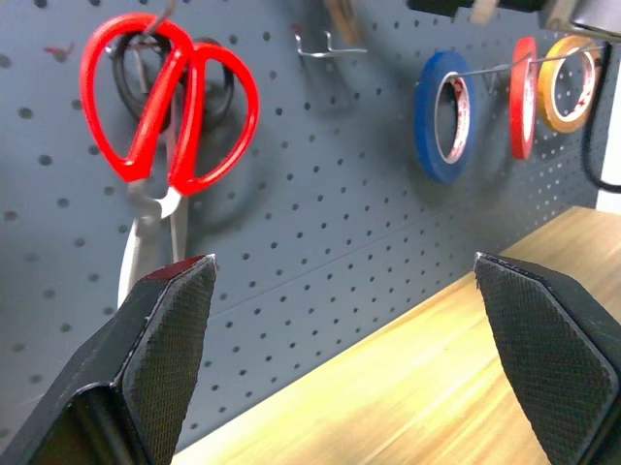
- Is the surface at (572, 239) in front of the surface at (268, 39), as seen from the camera?
A: Yes B: No
- B
- I want the depth gap: how far behind the surface at (14, 148) is the surface at (333, 262)?
A: 45 mm B: 103 mm C: 156 mm D: 68 mm
- C
- how far away is the surface at (51, 181) from the camera in this shot
A: 106 mm B: 420 mm C: 211 mm
- C
- I want the one farther from the camera, the surface at (211, 426) or the surface at (49, 179).
A: the surface at (49, 179) B: the surface at (211, 426)
- B
- Kindly provide the distance between the surface at (268, 39) and the surface at (49, 179).
A: 611 mm B: 313 mm C: 161 mm
- C
